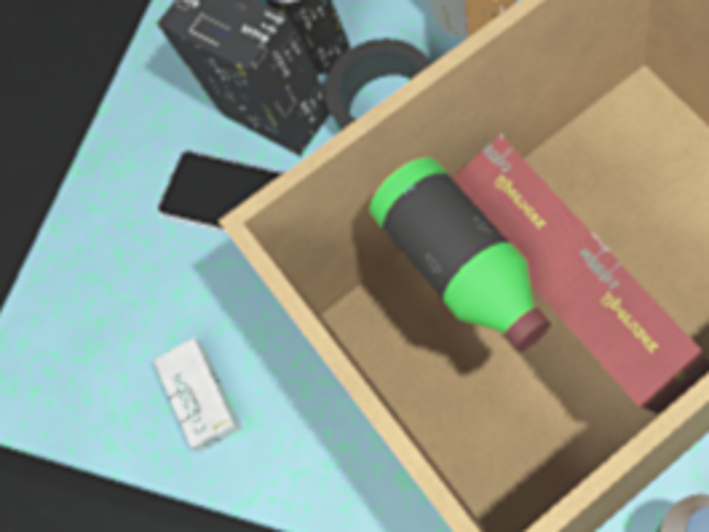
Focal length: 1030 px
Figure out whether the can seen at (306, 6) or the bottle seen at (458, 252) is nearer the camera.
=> The bottle is nearer.
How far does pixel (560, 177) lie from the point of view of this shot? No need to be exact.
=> Around 91 centimetres.
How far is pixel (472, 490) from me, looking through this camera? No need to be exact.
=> It's about 83 centimetres away.
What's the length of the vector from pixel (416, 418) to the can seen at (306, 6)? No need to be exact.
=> About 36 centimetres, straight-line.
